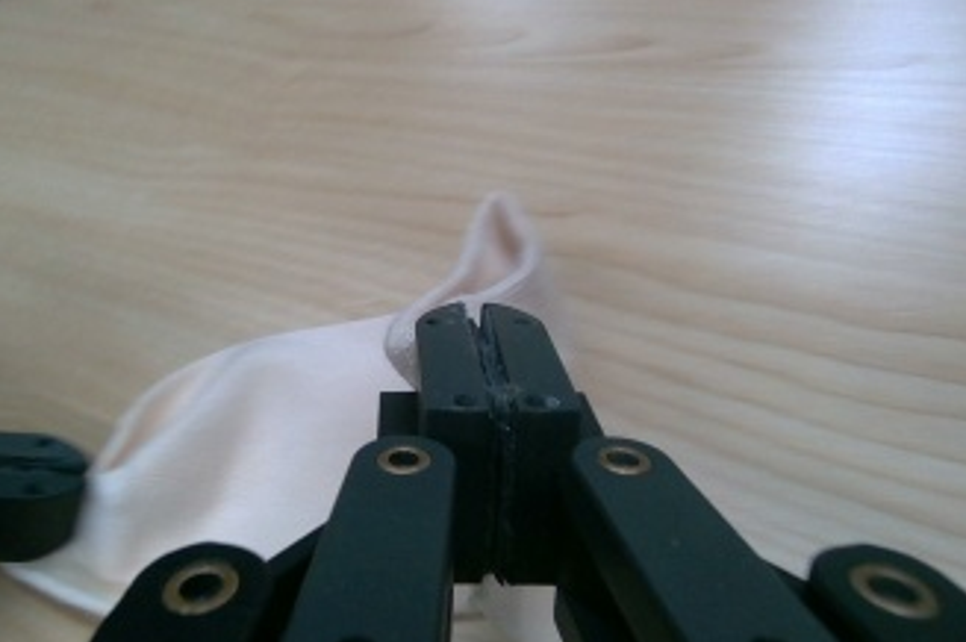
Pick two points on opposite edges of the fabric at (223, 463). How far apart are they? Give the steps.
True size ~ 15.0 cm
Edges: (19, 577), (549, 282)
Size in the image = sqrt((549 - 19)**2 + (577 - 282)**2) = 607 px
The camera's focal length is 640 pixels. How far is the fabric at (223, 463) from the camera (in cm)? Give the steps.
Distance from the camera = focal length * true size / size in the image = 640 * 15.0 / 607 = 15.8 cm
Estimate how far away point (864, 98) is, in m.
0.197
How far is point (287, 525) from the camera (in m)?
0.139
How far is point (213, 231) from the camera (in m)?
0.219
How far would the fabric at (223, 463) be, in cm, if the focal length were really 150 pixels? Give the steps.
Distance from the camera = focal length * true size / size in the image = 150 * 15.0 / 607 = 3.7 cm
